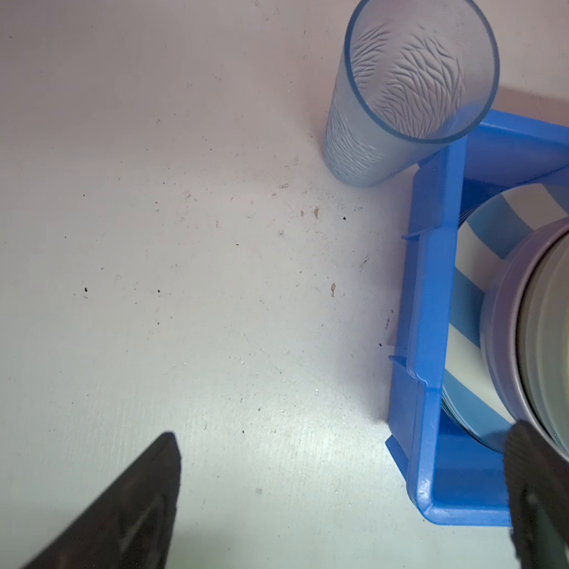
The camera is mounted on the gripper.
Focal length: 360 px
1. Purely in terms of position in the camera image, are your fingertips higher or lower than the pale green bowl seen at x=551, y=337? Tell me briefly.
The fingertips are lower in the camera image.
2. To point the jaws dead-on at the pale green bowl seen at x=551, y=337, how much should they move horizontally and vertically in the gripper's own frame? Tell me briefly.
Go 11.8 centimetres right and 3.0 centimetres down.
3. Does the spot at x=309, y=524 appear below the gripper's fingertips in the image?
Yes.
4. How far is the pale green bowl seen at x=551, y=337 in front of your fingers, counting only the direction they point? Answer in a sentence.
Depth-wise, along the approach, the pale green bowl seen at x=551, y=337 lies in front of the fingers by 8.1 centimetres.
